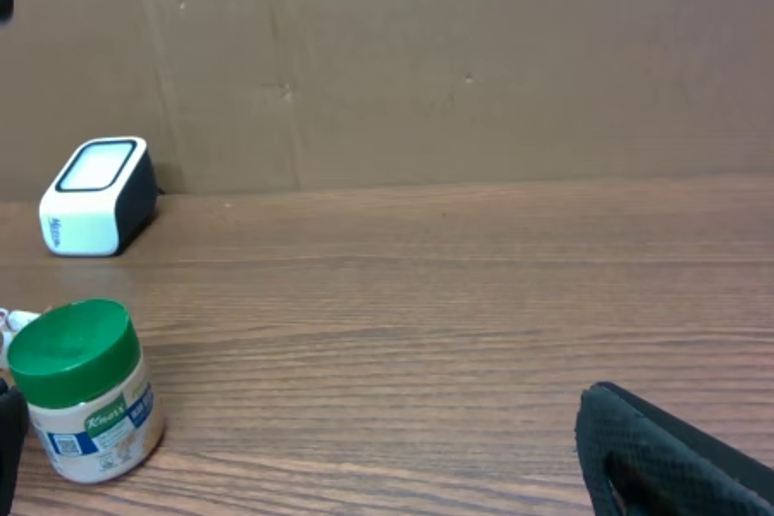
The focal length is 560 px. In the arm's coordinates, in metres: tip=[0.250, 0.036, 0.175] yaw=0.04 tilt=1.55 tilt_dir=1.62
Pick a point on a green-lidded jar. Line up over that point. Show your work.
Green-lidded jar: pixel (79, 387)
Where the gripper would land: below the image
Error right in the image ~ -0.136 m
Error up in the image ~ 0.145 m
Image right, in the arm's axes = (cos(yaw), sin(yaw)) = (cos(0.04), sin(0.04)) = (0.999, 0.040)
Image up, in the arm's axes = (-sin(yaw), cos(yaw)) = (-0.040, 0.999)
Move = error right * image right + error up * image up = -0.136 * (0.999, 0.040) + 0.145 * (-0.040, 0.999) = (-0.142, 0.139) m
New position = tip + move = (0.250, 0.036) + (-0.142, 0.139) = (0.108, 0.175) m
Length of the move = sqrt((-0.142)**2 + 0.139**2) = 0.199 m
Lined up before the move (within 0.02 m)? 0.199 >= 0.02, so no
